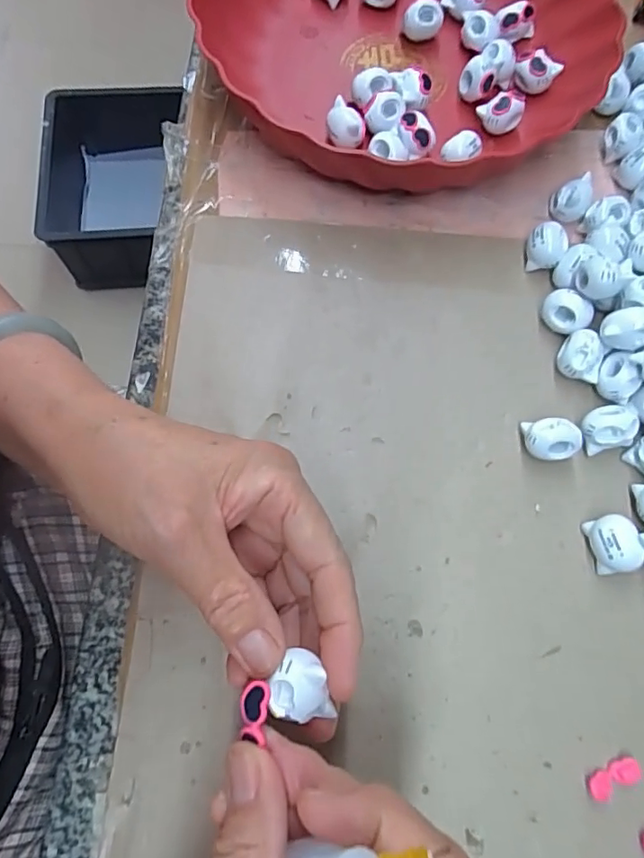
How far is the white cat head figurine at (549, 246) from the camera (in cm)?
30.3
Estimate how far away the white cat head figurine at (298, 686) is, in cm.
17.9
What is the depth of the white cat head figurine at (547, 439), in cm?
26.3
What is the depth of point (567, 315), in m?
0.28
